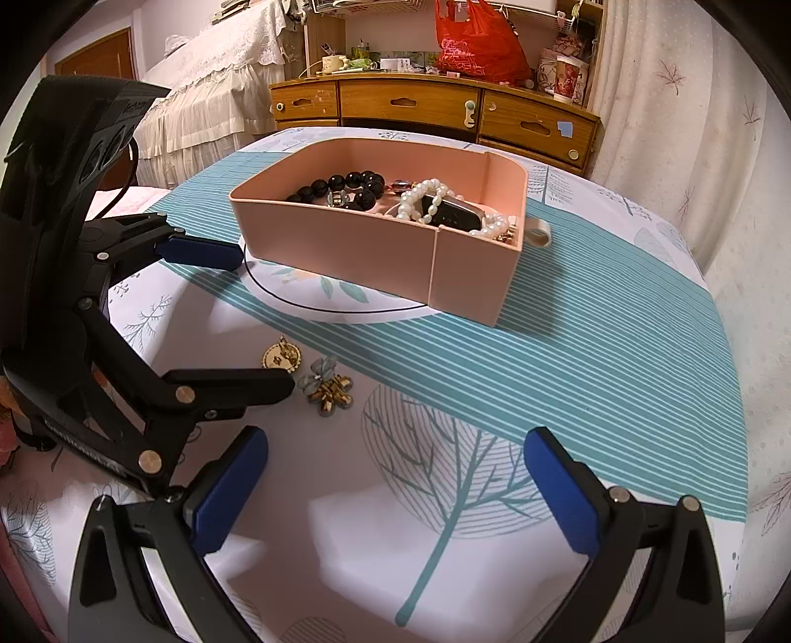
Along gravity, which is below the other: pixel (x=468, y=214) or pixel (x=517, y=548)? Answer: pixel (x=517, y=548)
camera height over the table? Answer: 4.5 inches
